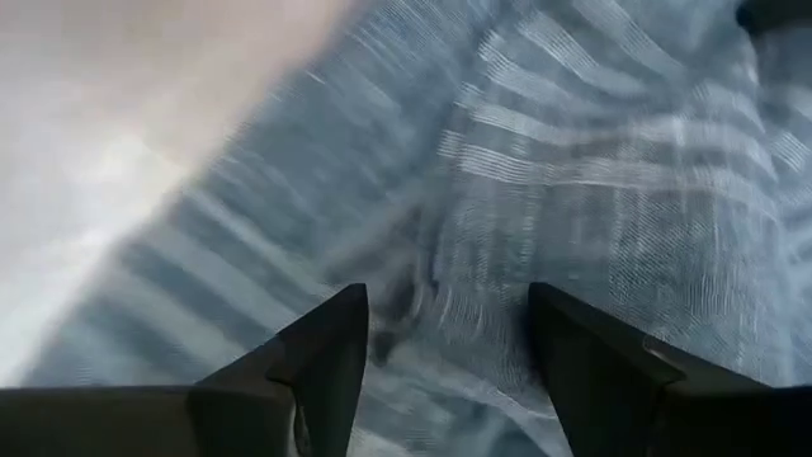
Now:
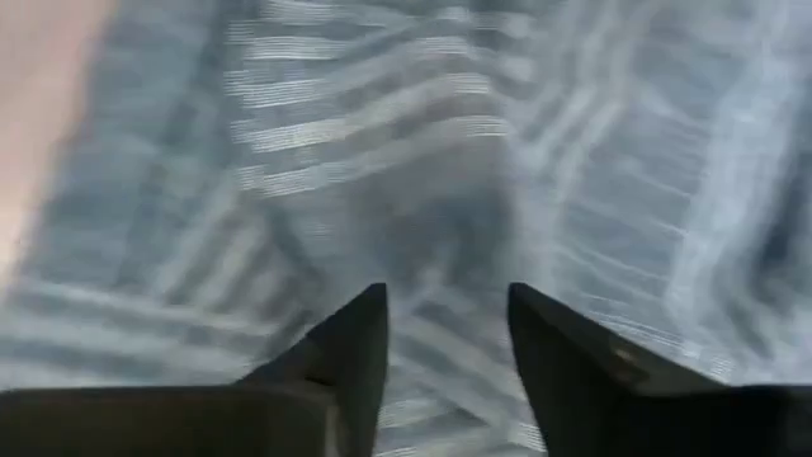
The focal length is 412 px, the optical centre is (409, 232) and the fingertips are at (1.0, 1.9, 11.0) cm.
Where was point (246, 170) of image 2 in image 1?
[449, 135]
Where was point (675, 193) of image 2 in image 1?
out of view
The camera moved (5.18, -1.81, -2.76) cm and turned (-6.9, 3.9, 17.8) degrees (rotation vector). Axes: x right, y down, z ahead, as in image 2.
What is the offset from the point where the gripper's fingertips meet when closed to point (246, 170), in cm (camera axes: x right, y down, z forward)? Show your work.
Match in image 1: (449, 135)
Lens distortion: small
Corrected for the turn = (449, 135) rotated by (6.9, -3.9, -17.8) degrees = (382, 78)
Parallax in x = 382 - 246 = 136 px
Pixels from centre = 382 - 409 = -27 px
Depth = (focal length * move right - pixels from centre * move ahead) / parallax = (412 * 5.18 - (-27) * (-2.76)) / 136 = (2134.16 - 74.52) / 136 = 2059.64 / 136 = 15.1 cm
Right of the camera = (x - centre x) * depth / focal length = (246 - 409) * 15.1 / 412 = -6.0 cm
Down from the camera = (y - centre y) * depth / focal length = (170 - 232) * 15.1 / 412 = -2.3 cm
From the fingertips = (right, down, depth) - fingertips = (-6.0, -2.3, 15.1) - (1.0, 1.9, 11.0) = (-7.0, -4.2, 4.1) cm
If I closed now, would that point be between the fingertips? no
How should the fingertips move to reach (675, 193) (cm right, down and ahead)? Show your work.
Match in image 1: out of view, so can't triangulate
Estimated depth ≈ 20.3 cm
Right of the camera ≈ 13.3 cm
Down from the camera ≈ -2.0 cm
From the fingertips = (right, down, depth) - fingertips = (13.3, -2.0, 20.3) - (1.0, 1.9, 11.0) = (12.3, -3.9, 9.3) cm
If I closed now, would that point be between the fingertips? no
